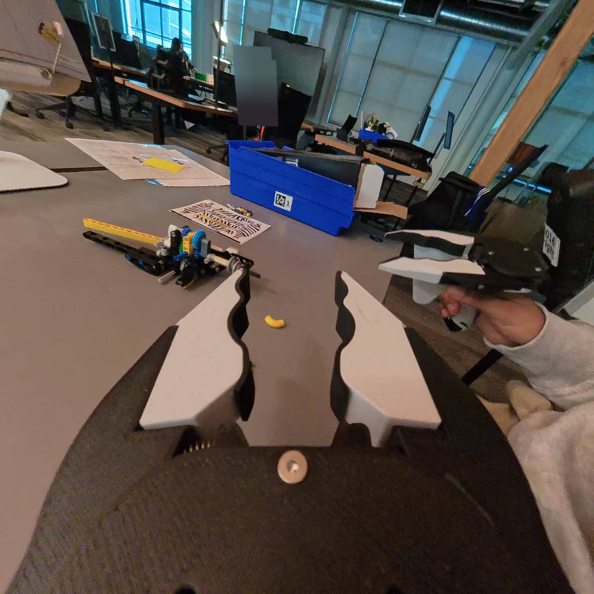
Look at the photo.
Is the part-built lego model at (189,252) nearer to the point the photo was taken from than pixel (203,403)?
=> no
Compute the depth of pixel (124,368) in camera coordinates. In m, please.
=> 0.195m
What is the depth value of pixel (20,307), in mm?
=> 213mm
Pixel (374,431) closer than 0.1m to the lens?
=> yes
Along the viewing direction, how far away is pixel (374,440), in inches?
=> 2.6in
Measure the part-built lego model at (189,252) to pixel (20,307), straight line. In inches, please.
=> 5.7in
